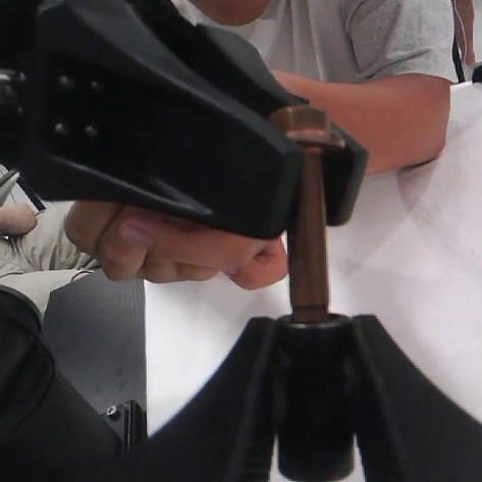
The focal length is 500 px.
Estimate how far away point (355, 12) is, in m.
0.53
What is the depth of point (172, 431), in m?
0.07
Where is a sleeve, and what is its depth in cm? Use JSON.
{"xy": [402, 33], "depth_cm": 50.5}
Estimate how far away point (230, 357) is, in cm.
9.6
